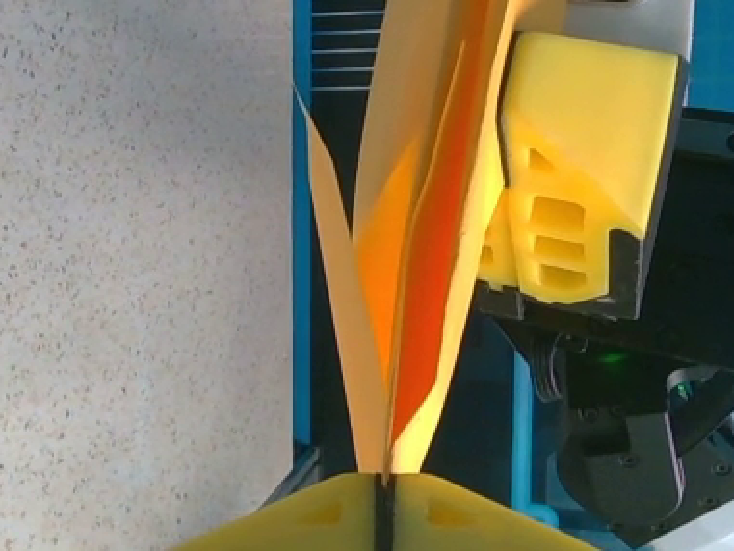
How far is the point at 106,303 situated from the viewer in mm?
386

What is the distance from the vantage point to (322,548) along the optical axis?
2.85 inches

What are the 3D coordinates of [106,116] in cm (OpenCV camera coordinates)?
(-13.2, -8.1, 37.8)

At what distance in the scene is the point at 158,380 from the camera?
445 mm

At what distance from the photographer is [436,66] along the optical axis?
0.130 m

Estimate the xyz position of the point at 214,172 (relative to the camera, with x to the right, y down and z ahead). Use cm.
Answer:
(-10.4, -7.0, 51.0)

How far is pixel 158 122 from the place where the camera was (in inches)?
16.99

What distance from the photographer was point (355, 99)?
2.413 ft

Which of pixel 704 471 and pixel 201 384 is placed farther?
pixel 201 384

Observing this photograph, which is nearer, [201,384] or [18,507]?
[18,507]

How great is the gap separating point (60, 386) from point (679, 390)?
10.55 inches

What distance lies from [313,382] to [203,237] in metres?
0.317

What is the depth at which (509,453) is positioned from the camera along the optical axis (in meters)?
0.738

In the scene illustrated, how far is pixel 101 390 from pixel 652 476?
0.264 meters

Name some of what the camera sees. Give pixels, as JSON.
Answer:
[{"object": "paper", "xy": [422, 182]}]

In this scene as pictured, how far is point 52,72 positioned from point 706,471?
32.2 centimetres

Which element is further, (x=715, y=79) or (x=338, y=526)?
(x=715, y=79)

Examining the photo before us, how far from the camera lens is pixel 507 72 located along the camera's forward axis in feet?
0.408
